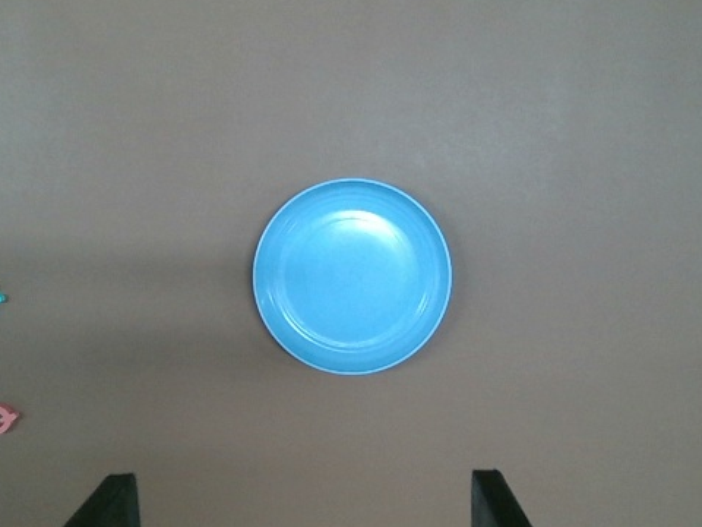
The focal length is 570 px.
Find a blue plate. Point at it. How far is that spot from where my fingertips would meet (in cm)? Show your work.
Where the fingertips would meet: at (306, 479), depth ≈ 16.4 cm
Blue plate: at (354, 275), depth ≈ 58.1 cm
Forward = object depth - fingertip depth = 58.1 - 16.4 = 41.7 cm
Right of the fingertips ≈ 2.2 cm
Down from the fingertips ≈ -5.7 cm
Straight-line distance = √(forward² + right² + down²) = √(41.7² + 2.2² + (-5.7)²) = 42.1 cm
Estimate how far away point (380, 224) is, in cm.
57.4
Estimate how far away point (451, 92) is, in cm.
55.9
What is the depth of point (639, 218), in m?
0.575
